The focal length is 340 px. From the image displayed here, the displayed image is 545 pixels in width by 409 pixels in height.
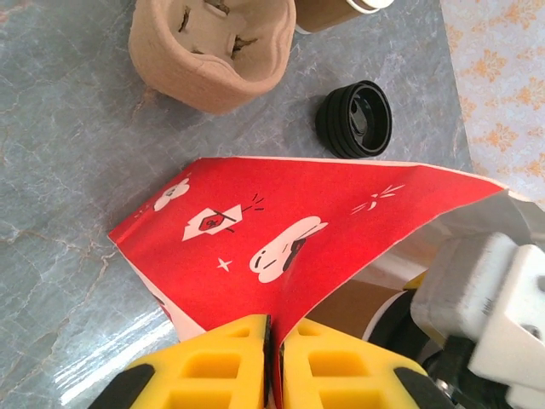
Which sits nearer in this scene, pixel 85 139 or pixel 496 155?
pixel 85 139

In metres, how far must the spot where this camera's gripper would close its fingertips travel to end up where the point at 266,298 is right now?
0.018

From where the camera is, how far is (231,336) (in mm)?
75

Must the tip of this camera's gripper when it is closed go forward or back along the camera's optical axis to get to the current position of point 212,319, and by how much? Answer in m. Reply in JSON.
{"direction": "forward", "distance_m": 0.027}

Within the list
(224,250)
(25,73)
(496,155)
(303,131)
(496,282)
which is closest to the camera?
(496,282)

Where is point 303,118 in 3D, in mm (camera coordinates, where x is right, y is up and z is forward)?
(43, 106, 411)

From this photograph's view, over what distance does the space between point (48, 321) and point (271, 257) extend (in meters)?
0.236

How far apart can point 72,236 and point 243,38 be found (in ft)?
0.703

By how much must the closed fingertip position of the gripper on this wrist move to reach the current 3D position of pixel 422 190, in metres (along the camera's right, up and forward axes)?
(0.043, 0.039, 0.002)

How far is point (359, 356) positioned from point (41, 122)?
0.949 feet

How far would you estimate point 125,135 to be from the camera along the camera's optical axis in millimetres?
294

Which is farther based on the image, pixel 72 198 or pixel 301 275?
pixel 72 198

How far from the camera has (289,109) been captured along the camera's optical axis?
39.8 centimetres

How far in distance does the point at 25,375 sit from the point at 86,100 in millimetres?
222

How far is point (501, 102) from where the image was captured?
24.99 inches

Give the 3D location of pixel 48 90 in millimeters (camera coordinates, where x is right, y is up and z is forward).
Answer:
(-173, 90, 260)

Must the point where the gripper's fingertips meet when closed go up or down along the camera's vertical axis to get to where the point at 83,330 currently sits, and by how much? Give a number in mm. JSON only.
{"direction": "down", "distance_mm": 70}

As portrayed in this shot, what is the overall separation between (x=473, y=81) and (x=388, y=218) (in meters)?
0.717

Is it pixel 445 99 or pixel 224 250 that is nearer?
pixel 224 250

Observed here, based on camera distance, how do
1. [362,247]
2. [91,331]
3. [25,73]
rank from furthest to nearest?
[91,331]
[25,73]
[362,247]

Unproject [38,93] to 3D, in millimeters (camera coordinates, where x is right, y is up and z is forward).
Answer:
(-178, 87, 257)

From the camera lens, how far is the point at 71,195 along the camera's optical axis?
0.892 feet

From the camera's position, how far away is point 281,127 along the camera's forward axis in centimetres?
39.2

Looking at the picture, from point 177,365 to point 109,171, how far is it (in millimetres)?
261

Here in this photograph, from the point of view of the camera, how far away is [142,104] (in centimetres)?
30.2

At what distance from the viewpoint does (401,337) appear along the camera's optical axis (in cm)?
18.0

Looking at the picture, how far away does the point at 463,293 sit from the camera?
0.109 meters
